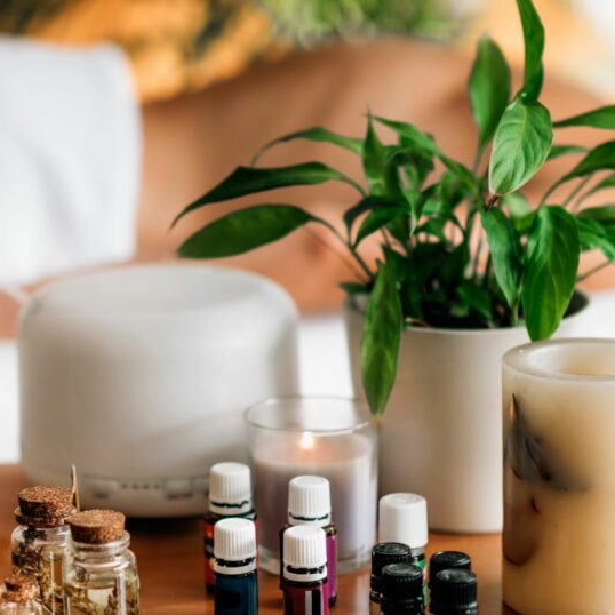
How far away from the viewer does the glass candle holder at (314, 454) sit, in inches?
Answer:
Around 42.4 in.
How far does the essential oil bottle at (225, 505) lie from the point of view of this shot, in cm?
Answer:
It's about 105.9 cm away.
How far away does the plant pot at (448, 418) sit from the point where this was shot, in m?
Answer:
1.105 m or so.
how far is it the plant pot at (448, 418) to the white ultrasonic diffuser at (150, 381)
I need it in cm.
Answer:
It's about 17.0 cm.
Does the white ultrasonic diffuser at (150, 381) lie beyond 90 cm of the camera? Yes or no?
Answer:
Yes.
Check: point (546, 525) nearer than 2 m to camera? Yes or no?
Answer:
Yes.
